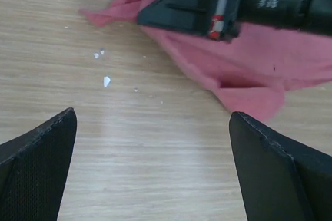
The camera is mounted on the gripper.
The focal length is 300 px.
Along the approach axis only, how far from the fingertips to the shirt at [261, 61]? 9.7 in
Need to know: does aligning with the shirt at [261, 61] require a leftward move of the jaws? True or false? False
